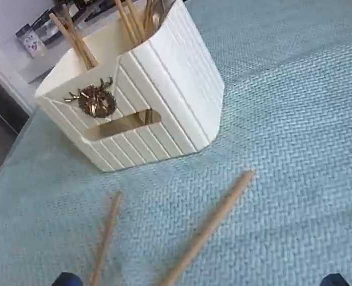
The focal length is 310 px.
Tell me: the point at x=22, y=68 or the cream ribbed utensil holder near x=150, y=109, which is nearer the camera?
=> the cream ribbed utensil holder near x=150, y=109
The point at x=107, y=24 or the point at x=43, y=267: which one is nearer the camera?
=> the point at x=43, y=267
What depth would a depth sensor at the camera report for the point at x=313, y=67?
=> about 0.312 m
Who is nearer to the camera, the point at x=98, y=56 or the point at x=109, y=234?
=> the point at x=109, y=234
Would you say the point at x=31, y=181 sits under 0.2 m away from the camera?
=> no
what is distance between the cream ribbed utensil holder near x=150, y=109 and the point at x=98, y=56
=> about 0.153 m
